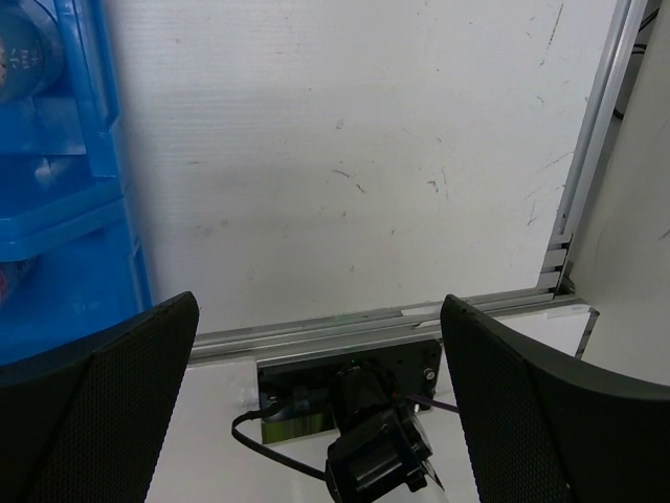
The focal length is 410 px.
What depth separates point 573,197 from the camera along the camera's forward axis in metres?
0.437

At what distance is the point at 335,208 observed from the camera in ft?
1.145

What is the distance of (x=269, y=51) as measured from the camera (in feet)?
0.926

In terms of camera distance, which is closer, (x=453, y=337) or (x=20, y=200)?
(x=453, y=337)

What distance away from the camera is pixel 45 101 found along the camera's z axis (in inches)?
10.14

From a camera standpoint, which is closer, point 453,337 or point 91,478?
point 91,478

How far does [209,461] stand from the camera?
17.28 inches

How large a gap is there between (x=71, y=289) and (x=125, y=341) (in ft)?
0.874

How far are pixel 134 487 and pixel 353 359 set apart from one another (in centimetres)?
33.0

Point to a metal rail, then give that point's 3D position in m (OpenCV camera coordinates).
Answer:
(420, 320), at (0.092, 0.067, 0.443)

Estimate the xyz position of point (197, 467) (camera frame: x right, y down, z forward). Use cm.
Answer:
(-14.9, 22.6, 43.8)

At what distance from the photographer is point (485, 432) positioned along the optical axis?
106mm

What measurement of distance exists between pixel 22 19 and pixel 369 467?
1.150 ft

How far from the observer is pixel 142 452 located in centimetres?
10.9

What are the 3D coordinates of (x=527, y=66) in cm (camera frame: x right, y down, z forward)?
(15.9, -15.8, 33.7)

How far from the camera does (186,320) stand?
0.142 m

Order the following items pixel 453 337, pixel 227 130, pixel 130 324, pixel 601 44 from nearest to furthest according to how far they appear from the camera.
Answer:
pixel 130 324
pixel 453 337
pixel 227 130
pixel 601 44

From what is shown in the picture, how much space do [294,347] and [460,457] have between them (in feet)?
1.028
